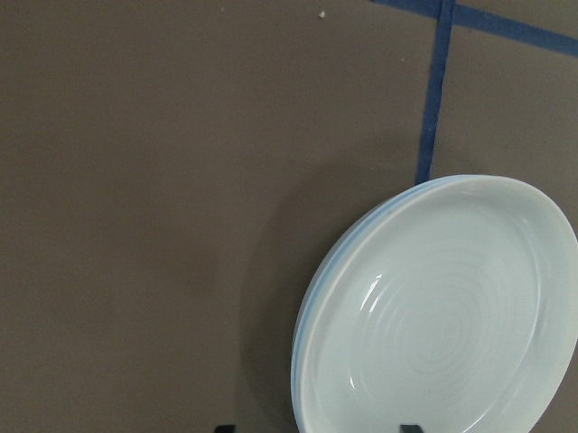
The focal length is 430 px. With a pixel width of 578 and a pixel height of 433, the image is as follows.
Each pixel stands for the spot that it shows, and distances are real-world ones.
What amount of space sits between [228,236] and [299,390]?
0.265 feet

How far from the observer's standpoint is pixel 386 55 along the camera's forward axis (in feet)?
0.692

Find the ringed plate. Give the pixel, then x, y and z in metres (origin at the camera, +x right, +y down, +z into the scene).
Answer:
[443,317], at (0.089, 0.053, 0.244)

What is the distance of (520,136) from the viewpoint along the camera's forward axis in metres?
0.252

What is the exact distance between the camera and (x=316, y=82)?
200mm

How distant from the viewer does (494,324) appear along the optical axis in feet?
0.848

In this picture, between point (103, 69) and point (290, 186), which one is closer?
point (103, 69)

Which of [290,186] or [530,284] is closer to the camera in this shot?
[290,186]

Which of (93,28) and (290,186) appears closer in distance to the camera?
(93,28)

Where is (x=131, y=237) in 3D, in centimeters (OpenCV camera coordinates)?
(-6.8, 0.6, 18.4)

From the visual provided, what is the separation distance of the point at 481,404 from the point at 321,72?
22.2 centimetres

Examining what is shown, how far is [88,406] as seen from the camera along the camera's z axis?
19.1cm

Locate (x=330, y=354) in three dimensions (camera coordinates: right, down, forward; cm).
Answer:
(2.2, 6.7, 22.0)

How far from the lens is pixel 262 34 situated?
0.187m

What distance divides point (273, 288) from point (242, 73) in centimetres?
10.2

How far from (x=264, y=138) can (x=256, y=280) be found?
0.069 metres

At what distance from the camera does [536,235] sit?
246 millimetres

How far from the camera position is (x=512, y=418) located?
0.265m
